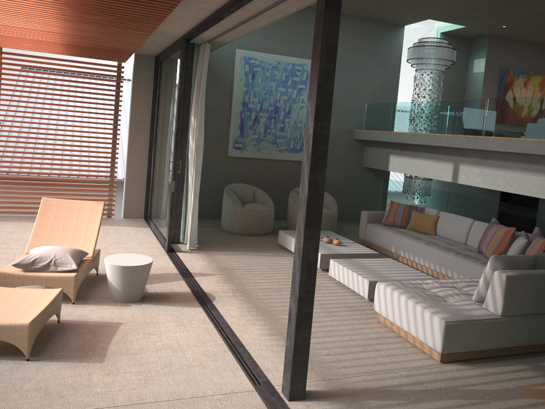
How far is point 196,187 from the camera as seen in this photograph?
7.14 metres

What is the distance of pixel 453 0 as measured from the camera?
8.43m

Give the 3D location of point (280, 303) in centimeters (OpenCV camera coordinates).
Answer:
(8, 102, 532)

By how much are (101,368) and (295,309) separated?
1492mm

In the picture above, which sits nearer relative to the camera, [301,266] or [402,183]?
[301,266]

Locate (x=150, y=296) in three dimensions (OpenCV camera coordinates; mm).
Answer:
(-1255, 941, 5231)

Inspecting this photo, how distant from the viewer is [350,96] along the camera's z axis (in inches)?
410

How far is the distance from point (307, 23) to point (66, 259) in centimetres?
697

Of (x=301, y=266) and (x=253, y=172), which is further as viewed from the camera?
(x=253, y=172)

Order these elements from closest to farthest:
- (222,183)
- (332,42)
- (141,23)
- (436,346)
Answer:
(332,42)
(436,346)
(141,23)
(222,183)

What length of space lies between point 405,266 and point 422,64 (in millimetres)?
5699

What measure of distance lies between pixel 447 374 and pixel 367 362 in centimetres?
62

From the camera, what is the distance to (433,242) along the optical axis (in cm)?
726

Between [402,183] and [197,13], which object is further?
[402,183]

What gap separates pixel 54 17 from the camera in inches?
200

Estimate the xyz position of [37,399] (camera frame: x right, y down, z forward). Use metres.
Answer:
(-1.47, 1.21, 3.24)

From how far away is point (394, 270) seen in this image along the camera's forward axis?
6080 mm

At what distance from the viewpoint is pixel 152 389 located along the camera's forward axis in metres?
3.48

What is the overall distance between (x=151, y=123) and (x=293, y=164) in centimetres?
295

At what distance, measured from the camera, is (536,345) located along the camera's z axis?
4607mm

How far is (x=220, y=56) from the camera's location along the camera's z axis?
9.27m

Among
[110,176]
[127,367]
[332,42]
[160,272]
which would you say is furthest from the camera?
[110,176]

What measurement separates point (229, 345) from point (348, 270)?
84.3 inches
